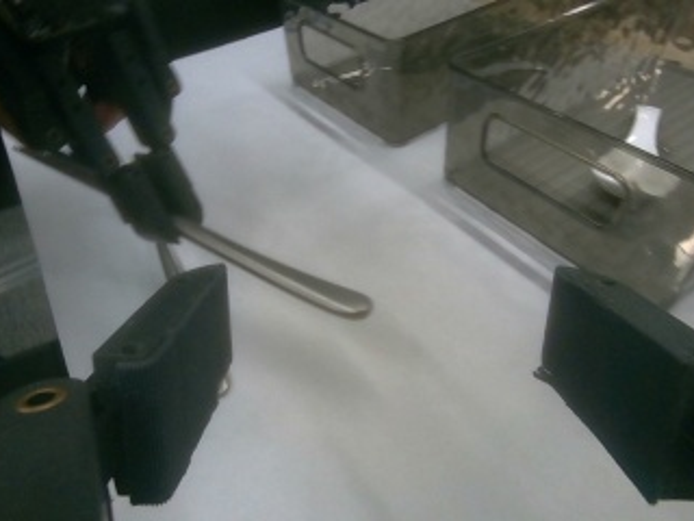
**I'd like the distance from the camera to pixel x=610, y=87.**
37.4 cm

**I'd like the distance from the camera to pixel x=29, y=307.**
116.4 cm

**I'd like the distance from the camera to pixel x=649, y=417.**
7.2 cm

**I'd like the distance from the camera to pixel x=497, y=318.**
23.2 cm

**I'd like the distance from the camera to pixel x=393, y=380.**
21.3 cm

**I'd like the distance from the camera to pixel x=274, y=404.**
20.8 cm

